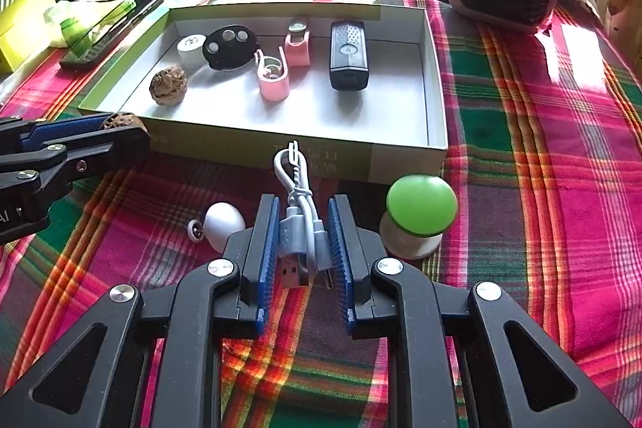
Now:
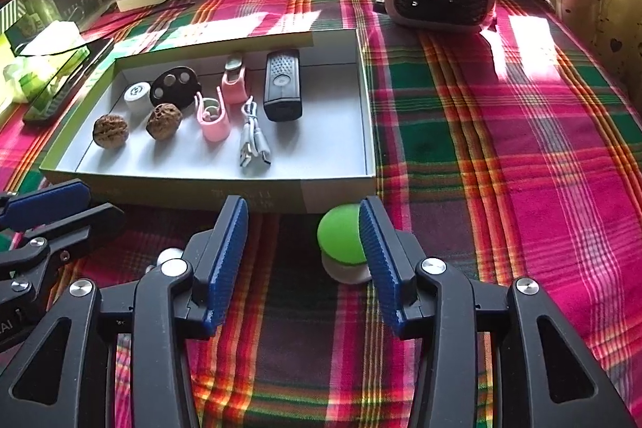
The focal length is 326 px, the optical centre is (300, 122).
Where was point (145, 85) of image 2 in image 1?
[201, 38]
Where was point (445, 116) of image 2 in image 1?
[502, 106]
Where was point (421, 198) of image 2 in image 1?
[478, 181]
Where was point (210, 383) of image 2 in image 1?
[246, 353]
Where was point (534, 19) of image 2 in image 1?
[584, 31]
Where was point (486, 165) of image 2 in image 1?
[538, 160]
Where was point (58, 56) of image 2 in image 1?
[104, 4]
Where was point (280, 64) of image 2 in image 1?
[346, 34]
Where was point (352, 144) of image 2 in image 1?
[416, 119]
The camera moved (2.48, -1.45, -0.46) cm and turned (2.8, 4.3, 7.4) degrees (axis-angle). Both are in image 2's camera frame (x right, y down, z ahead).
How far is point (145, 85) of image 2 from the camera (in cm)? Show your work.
Same point in image 1: (201, 38)
Lens distortion: too large to triangulate
Depth by eye ≈ 27.2 cm
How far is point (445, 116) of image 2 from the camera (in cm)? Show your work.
Same point in image 1: (502, 106)
Lens distortion: too large to triangulate
Depth by eye ≈ 22.4 cm
